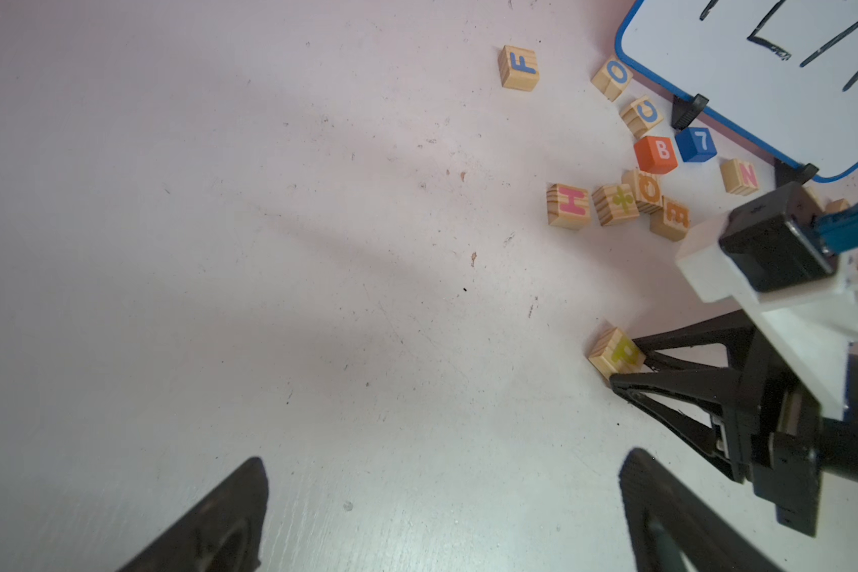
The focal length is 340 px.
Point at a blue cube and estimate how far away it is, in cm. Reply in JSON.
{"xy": [697, 147], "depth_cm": 33.3}
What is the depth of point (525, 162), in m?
0.285
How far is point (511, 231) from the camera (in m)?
0.264
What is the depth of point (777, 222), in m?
0.138
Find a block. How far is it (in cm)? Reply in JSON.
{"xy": [518, 60], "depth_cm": 29.1}
